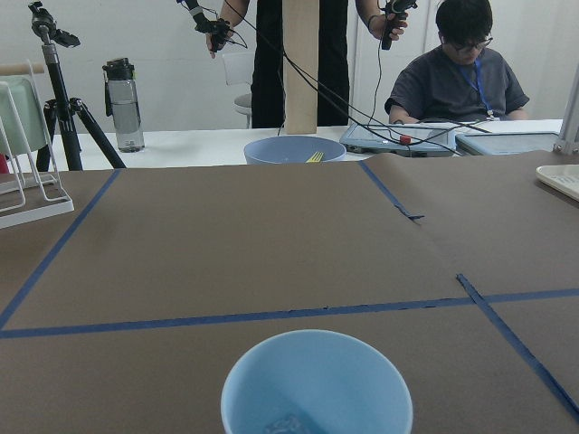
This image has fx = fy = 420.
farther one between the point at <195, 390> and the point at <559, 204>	the point at <559, 204>
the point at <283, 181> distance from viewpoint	63.0 centimetres
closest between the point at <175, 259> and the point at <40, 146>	the point at <175, 259>
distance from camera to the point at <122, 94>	104.7 centimetres
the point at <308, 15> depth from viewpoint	114.2 centimetres
